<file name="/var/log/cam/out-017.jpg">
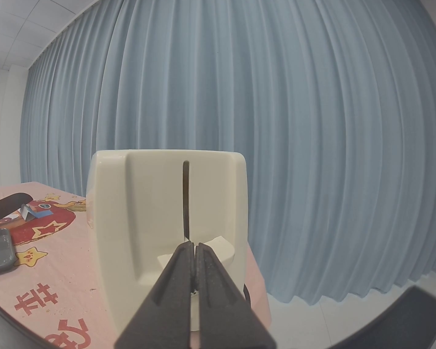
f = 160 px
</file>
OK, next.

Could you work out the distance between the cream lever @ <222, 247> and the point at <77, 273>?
About 0.208m apart.
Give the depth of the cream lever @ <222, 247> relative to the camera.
It's roughly 0.110m from the lens.
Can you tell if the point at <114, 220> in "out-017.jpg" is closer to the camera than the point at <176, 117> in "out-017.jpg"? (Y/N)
Y.
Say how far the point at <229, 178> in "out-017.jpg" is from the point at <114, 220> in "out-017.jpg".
That's roughly 0.086m.
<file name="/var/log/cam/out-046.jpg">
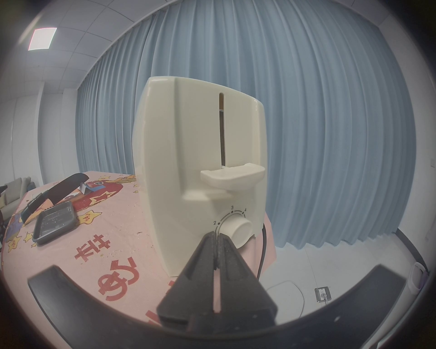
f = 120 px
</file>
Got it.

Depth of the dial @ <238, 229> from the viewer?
0.088m.
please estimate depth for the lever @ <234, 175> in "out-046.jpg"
Its depth is about 0.074m.
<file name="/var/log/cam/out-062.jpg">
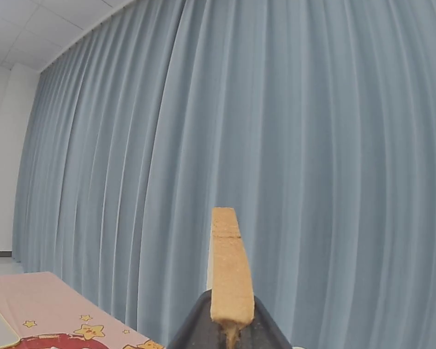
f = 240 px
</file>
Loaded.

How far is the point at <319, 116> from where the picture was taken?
Somewhere near 0.891m.
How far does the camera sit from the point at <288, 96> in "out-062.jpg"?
Around 0.977m.
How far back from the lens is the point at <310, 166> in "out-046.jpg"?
Close to 0.688m.
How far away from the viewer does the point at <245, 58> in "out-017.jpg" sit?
Looks like 0.764m.
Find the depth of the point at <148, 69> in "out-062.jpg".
The point at <148, 69> in "out-062.jpg" sits about 1.501m away.
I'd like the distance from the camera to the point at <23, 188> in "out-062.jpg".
It's roughly 2.763m from the lens.
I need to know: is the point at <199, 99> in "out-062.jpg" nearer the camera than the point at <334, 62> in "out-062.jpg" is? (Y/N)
N.
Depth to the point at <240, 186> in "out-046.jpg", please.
Around 0.075m.
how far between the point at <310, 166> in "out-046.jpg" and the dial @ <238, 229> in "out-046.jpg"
Around 0.873m.
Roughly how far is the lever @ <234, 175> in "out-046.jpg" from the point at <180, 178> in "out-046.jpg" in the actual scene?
Best guess: 0.034m.
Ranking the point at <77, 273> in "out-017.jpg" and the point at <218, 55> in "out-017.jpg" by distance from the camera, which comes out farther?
The point at <218, 55> in "out-017.jpg", it's more distant.
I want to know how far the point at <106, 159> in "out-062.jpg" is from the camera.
Roughly 1.615m from the viewpoint.
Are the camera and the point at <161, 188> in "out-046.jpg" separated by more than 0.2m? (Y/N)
N.
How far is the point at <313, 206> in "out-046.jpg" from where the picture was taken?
Its depth is about 0.745m.
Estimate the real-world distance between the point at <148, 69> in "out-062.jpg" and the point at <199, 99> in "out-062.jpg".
Close to 0.557m.
